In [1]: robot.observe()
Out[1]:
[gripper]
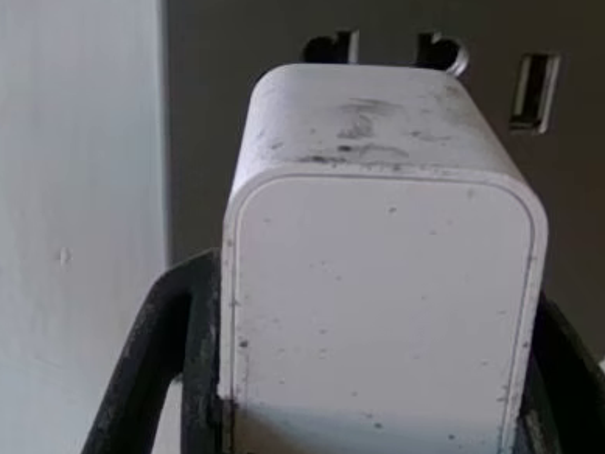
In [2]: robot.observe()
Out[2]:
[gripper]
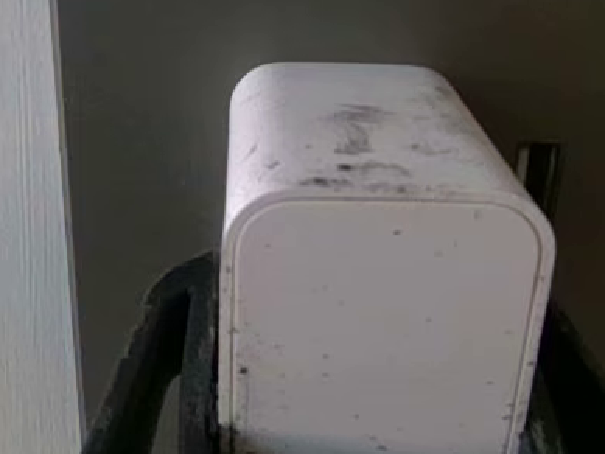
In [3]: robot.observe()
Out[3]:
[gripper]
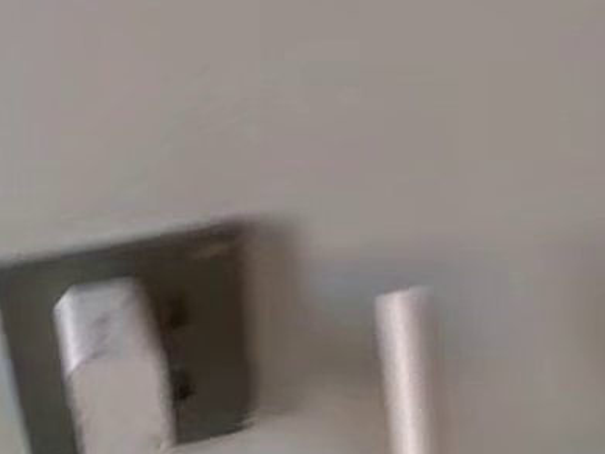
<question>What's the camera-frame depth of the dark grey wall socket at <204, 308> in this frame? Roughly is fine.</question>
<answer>It's about 360 millimetres away.</answer>
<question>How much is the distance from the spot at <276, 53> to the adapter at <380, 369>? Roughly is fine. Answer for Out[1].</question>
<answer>It comes to 87 millimetres.</answer>
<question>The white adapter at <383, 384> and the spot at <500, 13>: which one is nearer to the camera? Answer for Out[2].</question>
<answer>The white adapter at <383, 384>.</answer>
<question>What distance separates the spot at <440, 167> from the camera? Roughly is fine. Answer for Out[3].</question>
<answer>Around 371 millimetres.</answer>
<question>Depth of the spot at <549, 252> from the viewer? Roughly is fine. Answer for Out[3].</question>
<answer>401 millimetres.</answer>
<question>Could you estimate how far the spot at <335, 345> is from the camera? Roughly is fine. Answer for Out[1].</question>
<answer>97 millimetres.</answer>
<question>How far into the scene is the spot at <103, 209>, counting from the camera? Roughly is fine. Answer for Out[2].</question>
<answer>The spot at <103, 209> sits about 137 millimetres away.</answer>
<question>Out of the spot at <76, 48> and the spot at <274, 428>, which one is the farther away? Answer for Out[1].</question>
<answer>The spot at <76, 48> is farther.</answer>
